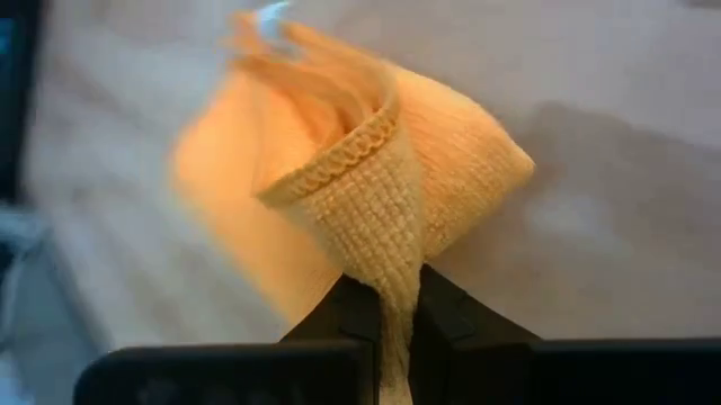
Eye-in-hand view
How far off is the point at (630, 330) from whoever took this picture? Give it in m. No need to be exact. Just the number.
0.09
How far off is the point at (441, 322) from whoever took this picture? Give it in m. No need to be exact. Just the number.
0.06
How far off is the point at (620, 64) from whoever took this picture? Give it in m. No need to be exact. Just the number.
0.09
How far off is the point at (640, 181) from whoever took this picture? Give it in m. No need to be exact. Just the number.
0.09
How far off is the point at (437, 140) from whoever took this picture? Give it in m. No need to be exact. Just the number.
0.10
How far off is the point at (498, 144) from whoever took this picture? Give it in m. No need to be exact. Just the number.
0.10
